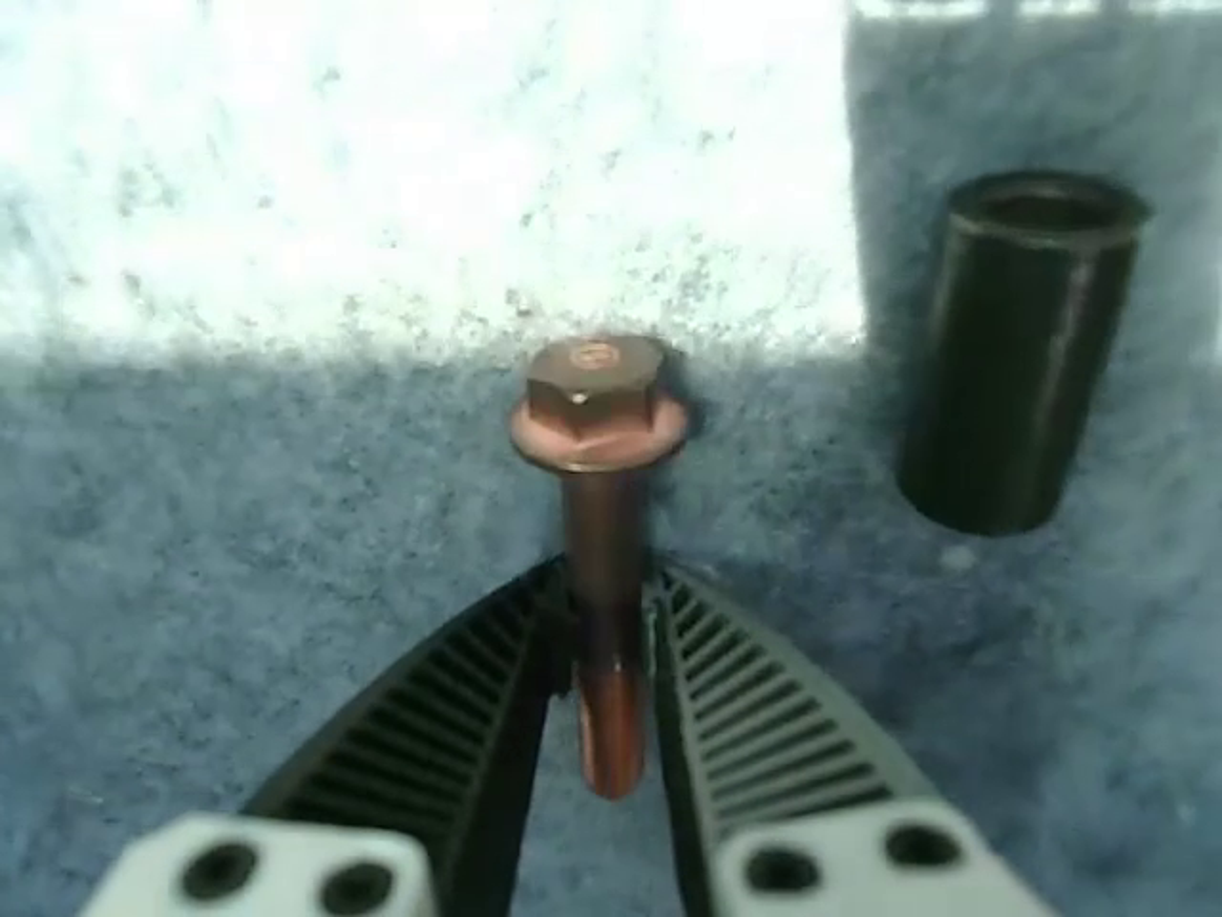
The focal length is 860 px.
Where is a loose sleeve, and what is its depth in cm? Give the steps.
Location: (1016, 352)
Edges: (964, 532), (1058, 171)
Size in pixels = √((1058 - 964)² + (532 - 171)²) = 373 px
True size ≈ 3.8 cm
Distance = focal length × true size / size in pixels = 860 × 3.8 / 373 = 8.8 cm
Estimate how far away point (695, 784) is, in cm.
8.5
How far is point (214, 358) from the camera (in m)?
0.110
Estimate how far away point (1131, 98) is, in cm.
8.1
